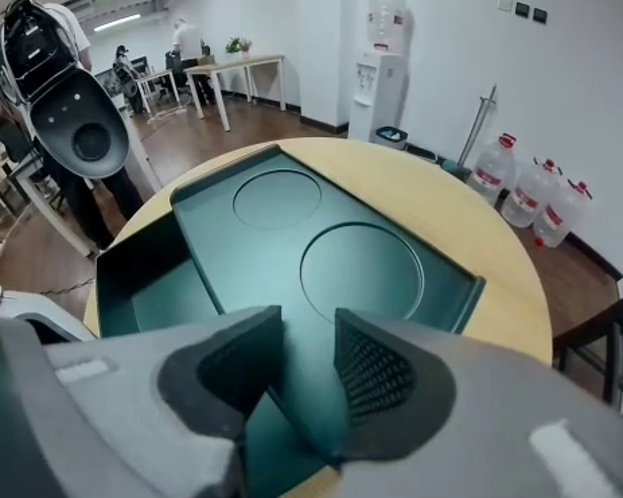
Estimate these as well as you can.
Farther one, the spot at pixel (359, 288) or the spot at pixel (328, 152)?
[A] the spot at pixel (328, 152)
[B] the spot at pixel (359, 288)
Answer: [A]
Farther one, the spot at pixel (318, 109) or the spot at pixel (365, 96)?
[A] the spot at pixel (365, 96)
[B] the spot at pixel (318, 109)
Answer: [B]
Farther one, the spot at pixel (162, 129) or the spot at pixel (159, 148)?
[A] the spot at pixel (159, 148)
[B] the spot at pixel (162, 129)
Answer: [B]
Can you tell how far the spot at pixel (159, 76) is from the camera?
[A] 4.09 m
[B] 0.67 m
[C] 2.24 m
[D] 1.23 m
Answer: [C]
